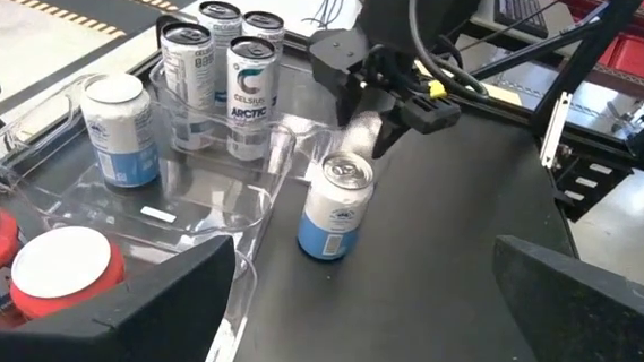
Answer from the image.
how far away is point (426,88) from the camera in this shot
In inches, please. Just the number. 13.6
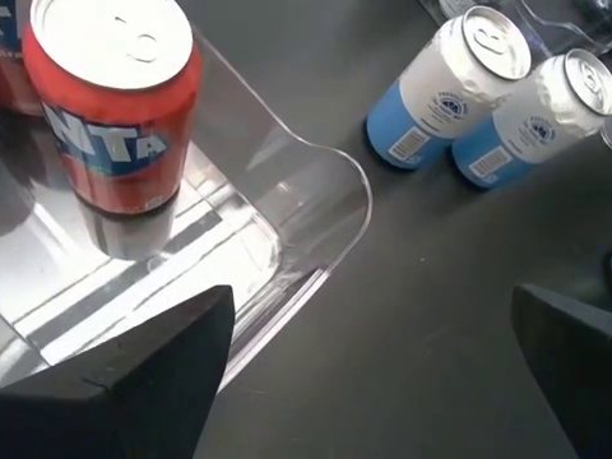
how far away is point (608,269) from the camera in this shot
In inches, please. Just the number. 15.6
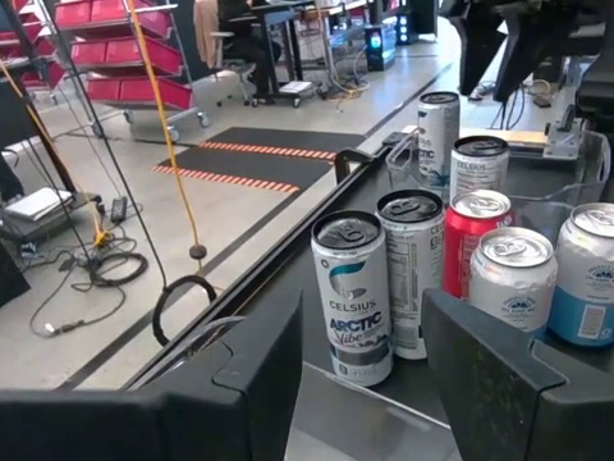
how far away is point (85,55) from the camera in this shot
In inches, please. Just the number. 145.4
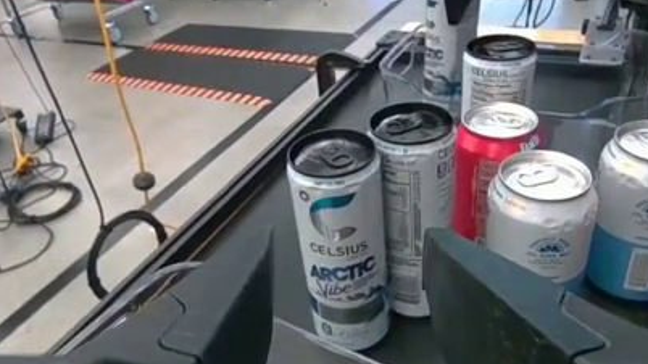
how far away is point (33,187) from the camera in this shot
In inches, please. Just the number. 89.3
